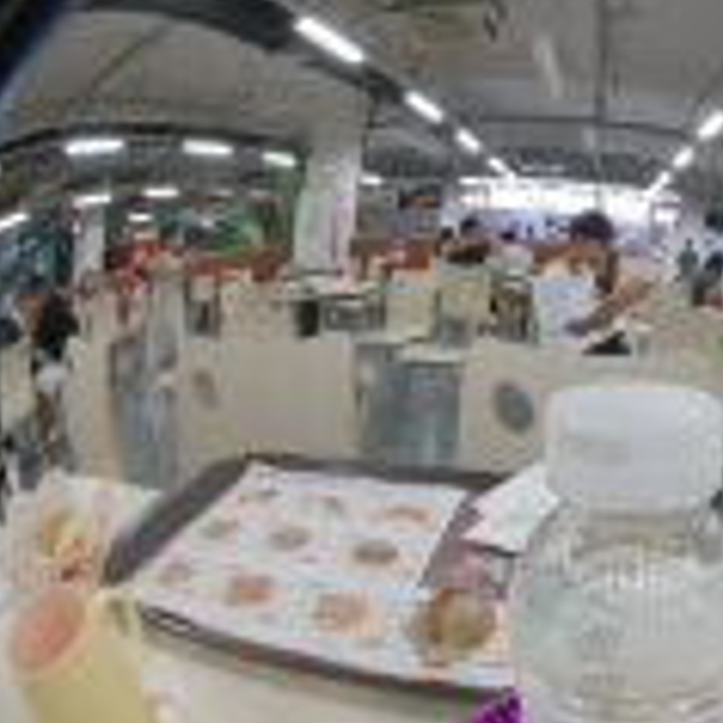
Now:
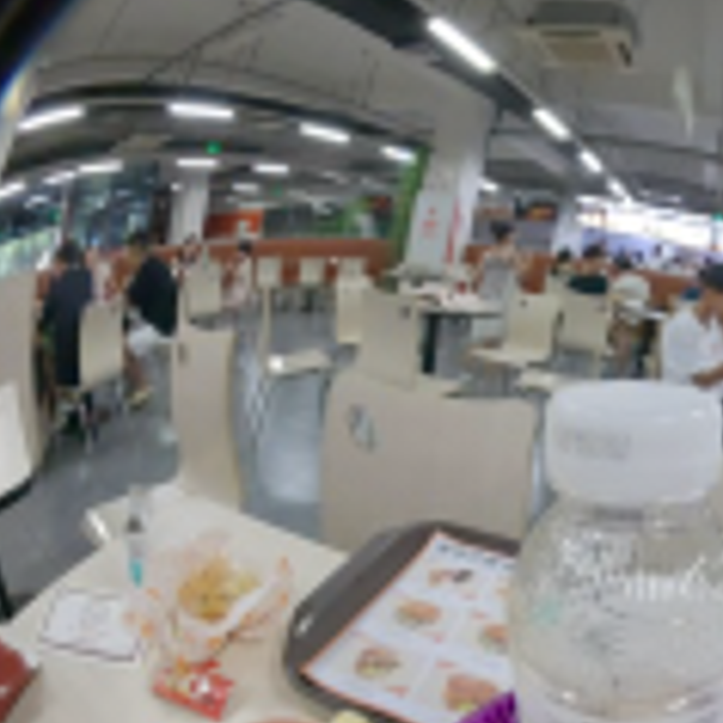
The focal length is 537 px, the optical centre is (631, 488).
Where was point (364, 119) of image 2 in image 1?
[243, 128]
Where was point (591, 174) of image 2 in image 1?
[470, 154]
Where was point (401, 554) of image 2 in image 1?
[218, 481]
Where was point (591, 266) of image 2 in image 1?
[467, 239]
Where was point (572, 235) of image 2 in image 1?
[455, 216]
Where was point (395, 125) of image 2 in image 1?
[273, 130]
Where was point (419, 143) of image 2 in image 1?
[298, 146]
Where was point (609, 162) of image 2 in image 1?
[487, 139]
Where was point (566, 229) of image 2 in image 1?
[450, 212]
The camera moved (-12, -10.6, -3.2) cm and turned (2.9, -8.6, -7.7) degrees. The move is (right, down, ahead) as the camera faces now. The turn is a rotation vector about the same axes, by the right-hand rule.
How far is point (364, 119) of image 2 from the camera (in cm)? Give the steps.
Match in image 1: (243, 128)
Lens distortion: too large to triangulate
Depth by eye ~ 533.0 cm
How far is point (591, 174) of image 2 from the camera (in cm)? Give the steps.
Match in image 1: (470, 154)
Lens distortion: too large to triangulate
Depth by eye ~ 688.6 cm
